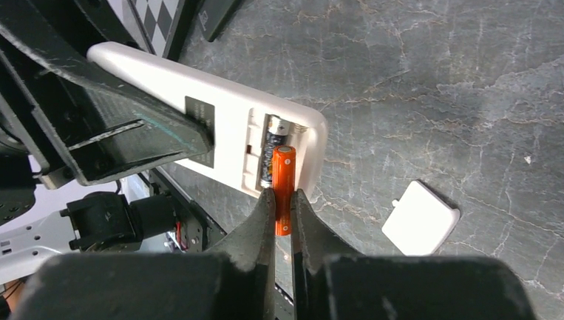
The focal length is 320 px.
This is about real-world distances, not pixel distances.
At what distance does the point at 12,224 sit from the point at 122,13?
38.0 centimetres

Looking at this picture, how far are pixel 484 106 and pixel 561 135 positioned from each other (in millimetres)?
37

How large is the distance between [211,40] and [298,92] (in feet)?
0.450

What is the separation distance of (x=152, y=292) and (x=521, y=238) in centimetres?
20.0

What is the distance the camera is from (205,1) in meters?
0.334

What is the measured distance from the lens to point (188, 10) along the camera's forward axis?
366 millimetres

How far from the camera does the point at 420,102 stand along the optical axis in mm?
197

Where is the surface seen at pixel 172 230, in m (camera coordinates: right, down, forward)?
(-0.174, 0.111, 0.512)

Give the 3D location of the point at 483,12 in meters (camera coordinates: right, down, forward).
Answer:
(0.105, -0.077, 0.163)

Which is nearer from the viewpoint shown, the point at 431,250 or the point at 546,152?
the point at 546,152

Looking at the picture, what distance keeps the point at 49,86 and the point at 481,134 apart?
0.231m

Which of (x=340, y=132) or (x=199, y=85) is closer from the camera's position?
(x=199, y=85)

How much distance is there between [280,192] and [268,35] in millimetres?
197

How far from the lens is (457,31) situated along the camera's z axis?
0.173 m

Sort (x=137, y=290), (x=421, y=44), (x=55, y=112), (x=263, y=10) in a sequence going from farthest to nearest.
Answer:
(x=263, y=10) > (x=421, y=44) > (x=55, y=112) > (x=137, y=290)

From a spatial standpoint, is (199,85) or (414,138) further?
(414,138)

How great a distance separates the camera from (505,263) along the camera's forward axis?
177 mm

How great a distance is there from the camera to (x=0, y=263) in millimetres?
365

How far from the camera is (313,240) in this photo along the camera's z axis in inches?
3.42

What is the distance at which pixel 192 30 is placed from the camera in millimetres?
390

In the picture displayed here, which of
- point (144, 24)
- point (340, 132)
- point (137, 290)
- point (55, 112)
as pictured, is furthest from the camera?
point (144, 24)

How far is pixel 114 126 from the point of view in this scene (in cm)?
16.8

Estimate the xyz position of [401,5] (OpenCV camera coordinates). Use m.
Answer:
(0.074, -0.095, 0.194)
